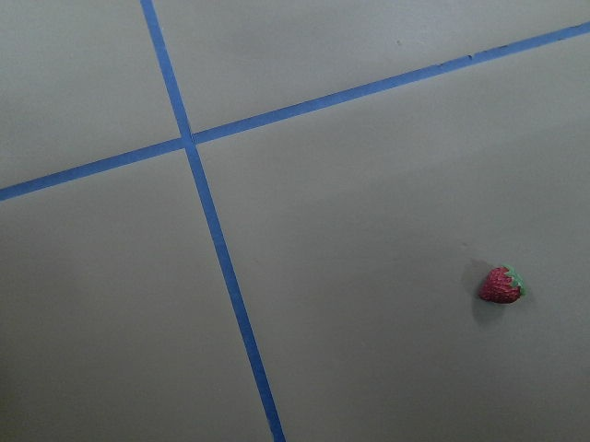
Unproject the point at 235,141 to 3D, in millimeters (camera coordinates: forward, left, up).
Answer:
(376, 52, 72)

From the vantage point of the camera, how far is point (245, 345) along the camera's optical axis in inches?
14.51

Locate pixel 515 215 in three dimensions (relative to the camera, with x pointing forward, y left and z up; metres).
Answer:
(0.388, -0.199, 0.007)

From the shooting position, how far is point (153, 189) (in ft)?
1.21

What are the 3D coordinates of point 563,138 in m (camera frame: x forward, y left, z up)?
(0.394, -0.247, 0.078)

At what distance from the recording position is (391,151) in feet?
1.26

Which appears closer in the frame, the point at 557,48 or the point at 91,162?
the point at 91,162

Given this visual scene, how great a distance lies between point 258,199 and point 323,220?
60 millimetres

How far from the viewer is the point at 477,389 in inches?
14.91

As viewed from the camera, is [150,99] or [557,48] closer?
[150,99]

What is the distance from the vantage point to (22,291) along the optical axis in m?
0.36

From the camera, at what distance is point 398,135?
0.39m

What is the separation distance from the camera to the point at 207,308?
368 millimetres

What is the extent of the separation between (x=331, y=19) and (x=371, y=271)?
228 mm

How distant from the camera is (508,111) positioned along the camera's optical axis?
392 mm

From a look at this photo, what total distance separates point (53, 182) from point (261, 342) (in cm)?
22.3

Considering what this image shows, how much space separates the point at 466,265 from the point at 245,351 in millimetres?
209

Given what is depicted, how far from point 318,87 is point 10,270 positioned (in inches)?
12.08

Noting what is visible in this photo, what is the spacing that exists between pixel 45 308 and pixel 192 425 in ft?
0.52

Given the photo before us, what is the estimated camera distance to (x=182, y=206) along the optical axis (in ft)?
1.22

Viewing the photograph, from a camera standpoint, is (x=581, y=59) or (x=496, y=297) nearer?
(x=496, y=297)
